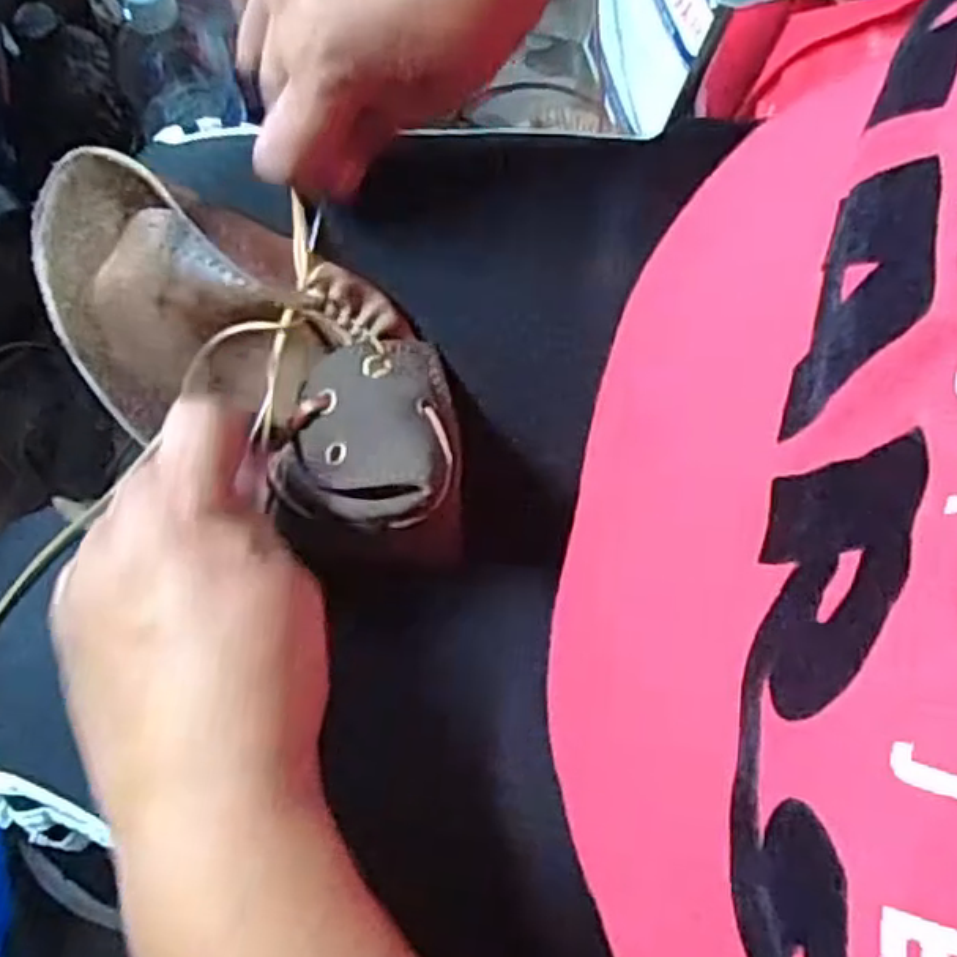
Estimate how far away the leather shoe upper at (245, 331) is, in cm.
33.9
